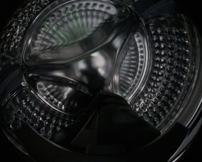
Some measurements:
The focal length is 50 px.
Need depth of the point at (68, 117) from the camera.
Maybe 200mm.
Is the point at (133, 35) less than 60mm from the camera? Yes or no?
no
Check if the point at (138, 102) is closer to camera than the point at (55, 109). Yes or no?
no
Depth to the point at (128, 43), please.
The camera is 129mm from the point at (128, 43).
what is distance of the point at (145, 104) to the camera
That's 190mm.
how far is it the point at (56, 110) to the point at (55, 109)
I get 6mm.
